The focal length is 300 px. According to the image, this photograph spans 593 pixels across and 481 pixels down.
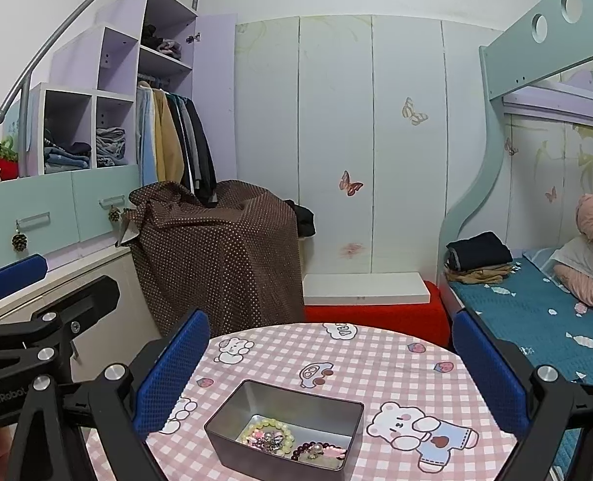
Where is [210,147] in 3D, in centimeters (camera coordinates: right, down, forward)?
(-48.2, -49.8, 156.3)

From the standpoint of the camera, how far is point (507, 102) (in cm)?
120.3

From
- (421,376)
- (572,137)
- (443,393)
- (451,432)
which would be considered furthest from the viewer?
(572,137)

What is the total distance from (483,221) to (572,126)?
0.876 m

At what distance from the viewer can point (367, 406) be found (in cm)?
35.3

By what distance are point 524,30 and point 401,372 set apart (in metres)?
1.305

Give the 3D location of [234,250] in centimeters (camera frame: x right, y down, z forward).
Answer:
(-18.9, 3.1, 91.5)

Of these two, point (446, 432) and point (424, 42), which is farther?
point (424, 42)

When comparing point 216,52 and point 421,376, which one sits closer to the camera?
point 421,376

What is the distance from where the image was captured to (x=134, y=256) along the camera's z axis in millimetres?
1021

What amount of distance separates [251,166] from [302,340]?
127.7cm

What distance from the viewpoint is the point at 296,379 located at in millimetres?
424

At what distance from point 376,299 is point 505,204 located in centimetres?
90.7

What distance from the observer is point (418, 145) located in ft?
4.664

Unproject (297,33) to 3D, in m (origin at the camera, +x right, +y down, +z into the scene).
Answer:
(-0.024, -1.134, 1.387)

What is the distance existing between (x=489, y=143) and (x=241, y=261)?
1365 mm

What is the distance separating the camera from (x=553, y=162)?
4.055 feet

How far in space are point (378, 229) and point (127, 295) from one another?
4.096 feet

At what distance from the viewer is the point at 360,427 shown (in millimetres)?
263

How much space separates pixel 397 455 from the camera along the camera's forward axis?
264 mm

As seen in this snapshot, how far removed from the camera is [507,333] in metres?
0.844

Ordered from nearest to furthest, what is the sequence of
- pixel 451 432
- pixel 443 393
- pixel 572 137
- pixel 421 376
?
pixel 451 432
pixel 443 393
pixel 421 376
pixel 572 137

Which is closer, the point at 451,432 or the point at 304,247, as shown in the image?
the point at 451,432
